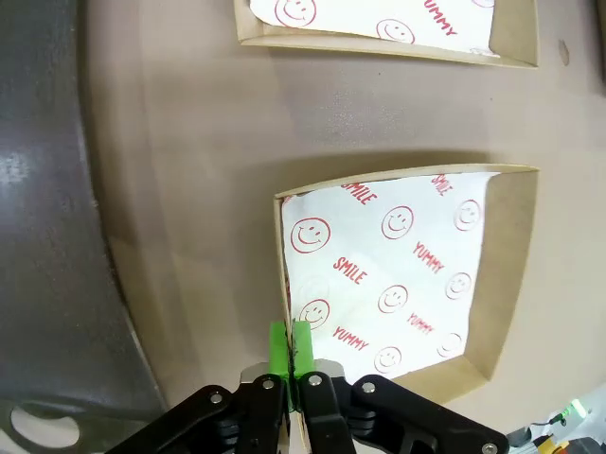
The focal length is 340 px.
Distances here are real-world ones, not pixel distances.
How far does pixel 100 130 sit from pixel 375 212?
0.14m

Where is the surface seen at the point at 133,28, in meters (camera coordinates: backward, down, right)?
(-0.124, -0.093, -0.074)

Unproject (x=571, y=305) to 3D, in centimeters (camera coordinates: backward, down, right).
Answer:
(-21.9, 6.0, 23.1)

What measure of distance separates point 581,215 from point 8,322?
1.328 ft

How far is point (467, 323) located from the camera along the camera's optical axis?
198 mm

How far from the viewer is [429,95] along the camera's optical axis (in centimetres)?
15.0

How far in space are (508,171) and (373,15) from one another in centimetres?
10.3

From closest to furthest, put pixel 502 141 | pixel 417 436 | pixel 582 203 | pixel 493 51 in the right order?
pixel 417 436 < pixel 493 51 < pixel 502 141 < pixel 582 203

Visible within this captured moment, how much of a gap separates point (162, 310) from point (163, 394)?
0.07 m

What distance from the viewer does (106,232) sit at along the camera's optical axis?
0.16 meters

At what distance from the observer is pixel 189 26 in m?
0.13

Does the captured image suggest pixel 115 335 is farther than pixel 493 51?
Yes

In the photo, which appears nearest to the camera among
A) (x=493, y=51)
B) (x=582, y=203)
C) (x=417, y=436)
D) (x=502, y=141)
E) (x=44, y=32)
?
(x=417, y=436)

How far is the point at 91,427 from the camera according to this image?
201mm

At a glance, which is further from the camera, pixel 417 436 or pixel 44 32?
pixel 44 32

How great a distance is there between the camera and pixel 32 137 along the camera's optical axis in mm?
127

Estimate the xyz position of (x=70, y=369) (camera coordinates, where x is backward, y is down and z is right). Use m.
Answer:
(-0.181, 0.090, -0.150)

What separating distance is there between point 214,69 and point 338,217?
8.7 centimetres

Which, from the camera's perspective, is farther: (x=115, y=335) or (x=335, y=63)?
(x=115, y=335)

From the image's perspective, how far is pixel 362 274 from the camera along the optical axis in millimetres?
168

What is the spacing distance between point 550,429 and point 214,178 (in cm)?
82.6

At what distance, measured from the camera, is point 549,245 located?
192 mm

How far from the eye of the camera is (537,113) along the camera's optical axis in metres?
0.16
